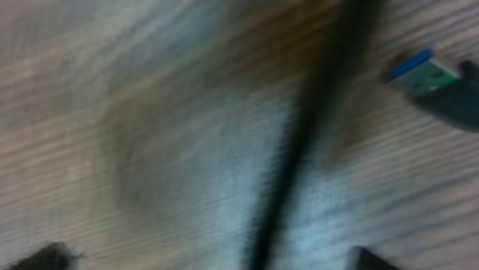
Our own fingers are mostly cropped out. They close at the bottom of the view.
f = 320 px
Prompt: Tell me the end-effector-frame translation to the black plug. Answer in a sentence.
Response: For the tool tip to get to the black plug, move it 7.6 centimeters to the right, 4.4 centimeters up and 2.2 centimeters forward.

